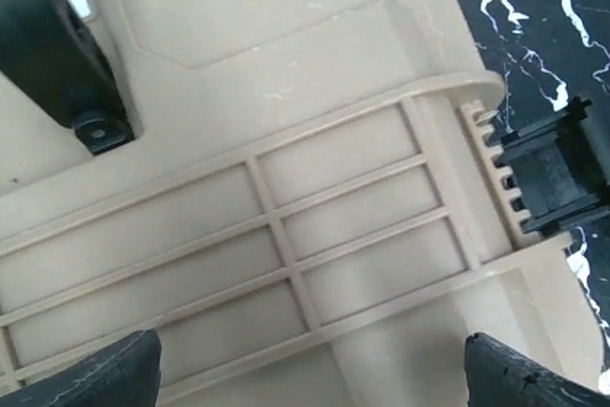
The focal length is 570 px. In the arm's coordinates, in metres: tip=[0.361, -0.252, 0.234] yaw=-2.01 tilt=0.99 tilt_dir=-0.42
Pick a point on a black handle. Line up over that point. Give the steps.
Black handle: pixel (13, 9)
Spot straight below the gripper: (310, 345)
Error right in the image ≈ -0.065 m
Error up in the image ≈ 0.073 m
Image right, in the arm's axes = (cos(yaw), sin(yaw)) = (cos(-2.01), sin(-2.01)) = (-0.425, -0.905)
Image up, in the arm's axes = (-sin(yaw), cos(yaw)) = (0.905, -0.425)
Move = error right · image right + error up · image up = -0.065 · (-0.425, -0.905) + 0.073 · (0.905, -0.425) = (0.094, 0.028) m
Target = tip + move = (0.361, -0.252) + (0.094, 0.028) = (0.455, -0.224) m
Distance to move = √(0.094² + 0.028²) = 0.098 m
Lined up to begin with (within 0.02 m)? 0.098 ≥ 0.02, so no
